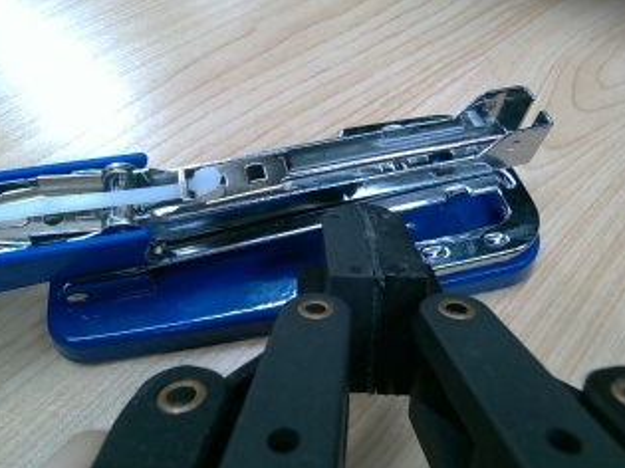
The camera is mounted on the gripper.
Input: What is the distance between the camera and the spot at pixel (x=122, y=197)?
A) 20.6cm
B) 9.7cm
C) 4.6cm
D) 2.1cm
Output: B)
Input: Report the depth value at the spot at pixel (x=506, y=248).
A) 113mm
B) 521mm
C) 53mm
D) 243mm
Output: A)
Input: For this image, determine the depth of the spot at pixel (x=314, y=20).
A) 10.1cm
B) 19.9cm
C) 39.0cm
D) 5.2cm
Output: B)
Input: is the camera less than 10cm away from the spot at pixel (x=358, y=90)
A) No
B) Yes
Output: A)
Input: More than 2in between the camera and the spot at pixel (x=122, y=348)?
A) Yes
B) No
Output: A)
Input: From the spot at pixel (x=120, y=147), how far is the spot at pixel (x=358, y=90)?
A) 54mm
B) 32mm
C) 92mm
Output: C)
